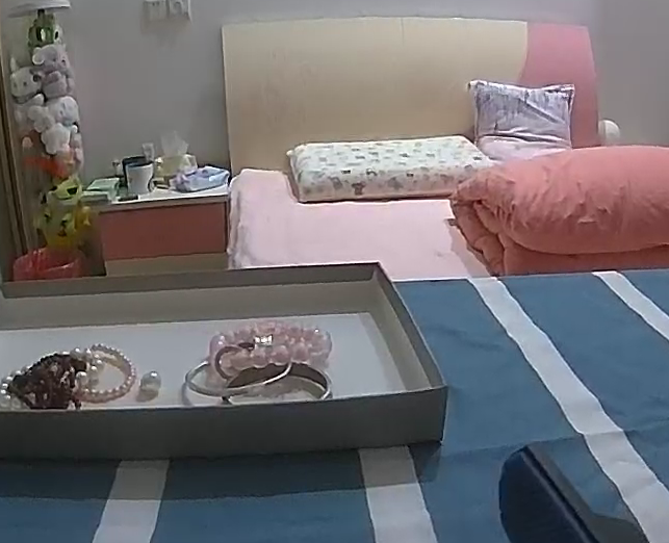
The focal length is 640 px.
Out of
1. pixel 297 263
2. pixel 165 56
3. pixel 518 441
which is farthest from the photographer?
pixel 165 56

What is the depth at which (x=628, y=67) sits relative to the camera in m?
2.450

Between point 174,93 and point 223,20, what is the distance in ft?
1.084

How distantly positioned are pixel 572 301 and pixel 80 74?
216.2 cm

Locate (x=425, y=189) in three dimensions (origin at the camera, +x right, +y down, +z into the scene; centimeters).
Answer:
(28.5, -25.3, 197.9)

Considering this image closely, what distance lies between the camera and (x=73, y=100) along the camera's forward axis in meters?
2.094

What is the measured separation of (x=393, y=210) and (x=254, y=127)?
2.299ft

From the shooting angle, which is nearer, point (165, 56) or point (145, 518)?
point (145, 518)

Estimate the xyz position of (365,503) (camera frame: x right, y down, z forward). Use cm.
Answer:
(1.7, 11.2, 29.7)

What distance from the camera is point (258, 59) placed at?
2.220m

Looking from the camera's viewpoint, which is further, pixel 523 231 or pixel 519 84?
pixel 519 84

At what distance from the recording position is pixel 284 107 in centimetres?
227.7

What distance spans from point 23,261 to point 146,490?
2012mm

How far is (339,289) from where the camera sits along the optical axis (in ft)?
1.695

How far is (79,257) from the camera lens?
2.094 metres

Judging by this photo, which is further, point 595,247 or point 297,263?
point 297,263

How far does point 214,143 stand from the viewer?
2.348 metres

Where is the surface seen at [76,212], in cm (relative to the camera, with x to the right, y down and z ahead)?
(-90.8, -21.2, 213.3)

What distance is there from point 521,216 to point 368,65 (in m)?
1.224

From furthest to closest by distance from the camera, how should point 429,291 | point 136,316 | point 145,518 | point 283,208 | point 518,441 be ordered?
point 283,208 → point 429,291 → point 136,316 → point 518,441 → point 145,518

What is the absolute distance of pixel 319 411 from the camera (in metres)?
0.325

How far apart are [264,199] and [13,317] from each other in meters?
1.547

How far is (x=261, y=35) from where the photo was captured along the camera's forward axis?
220.1 cm
